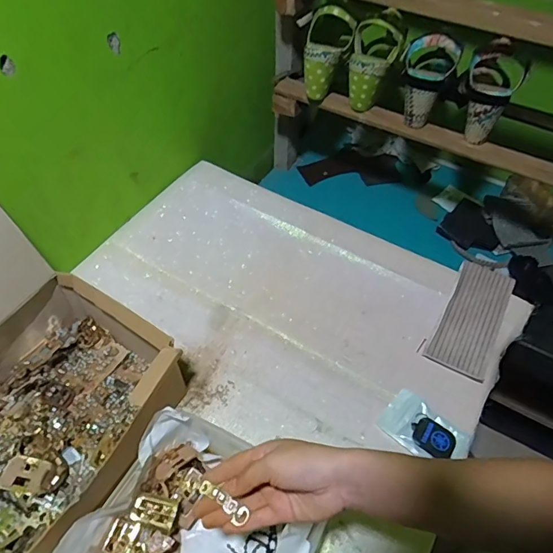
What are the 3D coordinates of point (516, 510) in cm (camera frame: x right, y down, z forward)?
(18.8, 18.3, 35.4)

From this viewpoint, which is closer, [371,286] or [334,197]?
[371,286]

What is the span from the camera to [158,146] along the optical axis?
74.0cm

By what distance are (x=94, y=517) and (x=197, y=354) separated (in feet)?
0.769

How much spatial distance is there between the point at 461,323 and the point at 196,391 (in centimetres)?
37.4

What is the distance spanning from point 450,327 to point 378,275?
132 mm

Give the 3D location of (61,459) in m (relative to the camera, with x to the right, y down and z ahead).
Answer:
(-0.229, 0.195, 0.484)

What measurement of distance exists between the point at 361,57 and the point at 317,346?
1.483ft

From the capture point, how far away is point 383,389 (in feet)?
1.951

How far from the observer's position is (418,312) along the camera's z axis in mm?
657

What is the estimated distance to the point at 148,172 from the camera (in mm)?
746

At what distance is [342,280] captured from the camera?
2.273ft

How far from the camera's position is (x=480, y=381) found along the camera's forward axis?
1.954 ft

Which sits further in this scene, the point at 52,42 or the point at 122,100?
the point at 122,100

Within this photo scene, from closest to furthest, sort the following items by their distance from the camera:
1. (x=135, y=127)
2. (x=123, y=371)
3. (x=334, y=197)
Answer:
(x=123, y=371)
(x=135, y=127)
(x=334, y=197)

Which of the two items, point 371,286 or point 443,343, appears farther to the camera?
point 371,286

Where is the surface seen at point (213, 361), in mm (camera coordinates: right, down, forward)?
(-86, 115, 612)

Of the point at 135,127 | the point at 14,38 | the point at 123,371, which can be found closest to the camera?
the point at 14,38

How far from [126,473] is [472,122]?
67.0cm

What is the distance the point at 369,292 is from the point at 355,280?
2.9 cm

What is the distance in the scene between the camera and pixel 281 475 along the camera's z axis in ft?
1.233

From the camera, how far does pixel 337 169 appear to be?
1049 mm

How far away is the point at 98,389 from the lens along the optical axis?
57.0 cm
